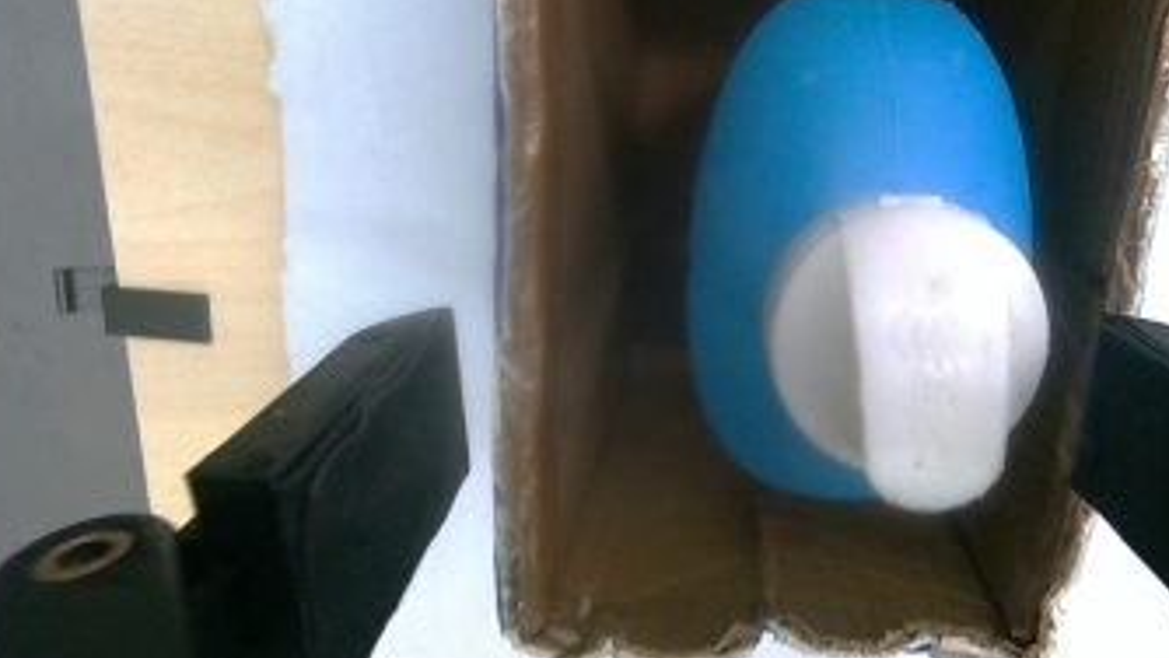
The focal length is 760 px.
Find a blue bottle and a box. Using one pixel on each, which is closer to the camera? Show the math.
Blue bottle: pixel (869, 316), depth ≈ 8.3 cm
Box: pixel (663, 561), depth ≈ 16.0 cm
Comparison: 8.3 < 16.0
Closer: blue bottle
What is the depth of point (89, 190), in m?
0.945
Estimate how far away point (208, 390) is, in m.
0.322
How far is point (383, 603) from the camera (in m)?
0.079
